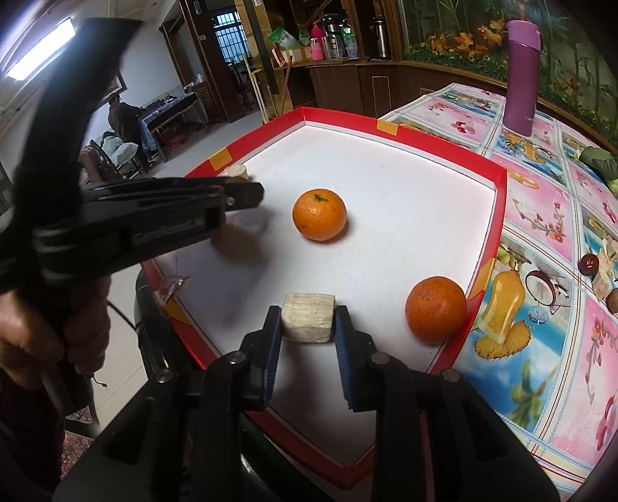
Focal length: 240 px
Point (371, 224) is how far from the camera?
A. 12.8 inches
B. 6.5 inches
=> B
Can you tell how far point (416, 196) is from the camera?
A. 3.4 inches
B. 7.0 inches
=> B
How far does point (257, 228) lie from the point of view of this shot?
A. 11.0 inches
B. 7.2 inches
=> B
Range to point (207, 134)?
A. 187.8 inches
B. 117.5 inches
=> B
